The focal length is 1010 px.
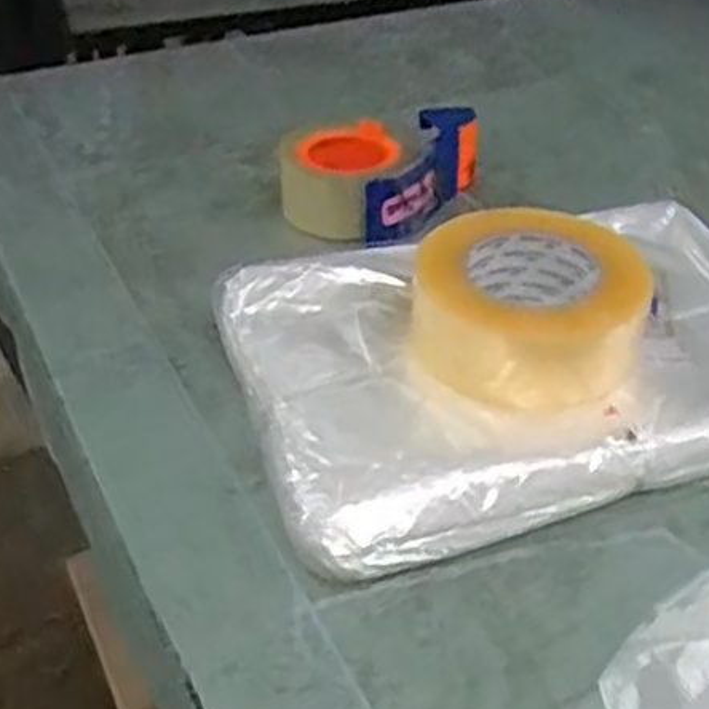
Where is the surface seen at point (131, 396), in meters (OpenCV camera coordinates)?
(-0.146, 0.028, 0.676)

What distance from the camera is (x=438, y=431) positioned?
0.525 metres

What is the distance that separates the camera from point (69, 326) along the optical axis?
74.8 cm

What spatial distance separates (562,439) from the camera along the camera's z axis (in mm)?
530

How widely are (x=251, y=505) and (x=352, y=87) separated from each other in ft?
1.878

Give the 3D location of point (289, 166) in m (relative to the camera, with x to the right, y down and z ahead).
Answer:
(-0.049, -0.141, 0.759)

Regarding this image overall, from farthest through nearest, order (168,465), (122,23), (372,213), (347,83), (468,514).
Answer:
1. (122,23)
2. (347,83)
3. (372,213)
4. (168,465)
5. (468,514)

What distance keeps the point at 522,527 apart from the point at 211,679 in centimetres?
16.6

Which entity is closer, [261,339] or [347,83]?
[261,339]

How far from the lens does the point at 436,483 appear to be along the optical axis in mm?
506

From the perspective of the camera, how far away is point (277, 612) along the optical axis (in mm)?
482

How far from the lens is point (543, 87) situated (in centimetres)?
105.2

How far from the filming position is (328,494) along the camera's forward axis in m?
0.497

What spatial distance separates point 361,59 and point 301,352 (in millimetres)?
577

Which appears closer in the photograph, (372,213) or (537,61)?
(372,213)

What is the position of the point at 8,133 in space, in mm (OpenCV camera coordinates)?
(-333, -214, 984)

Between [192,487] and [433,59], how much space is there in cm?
64.4

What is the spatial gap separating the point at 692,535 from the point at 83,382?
1.333 ft

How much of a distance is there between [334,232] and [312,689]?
385mm

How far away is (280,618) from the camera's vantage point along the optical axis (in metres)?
0.478

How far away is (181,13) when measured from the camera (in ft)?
5.471

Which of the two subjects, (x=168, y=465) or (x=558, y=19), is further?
(x=558, y=19)

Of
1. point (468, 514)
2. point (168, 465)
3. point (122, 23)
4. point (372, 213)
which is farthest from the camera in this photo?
point (122, 23)
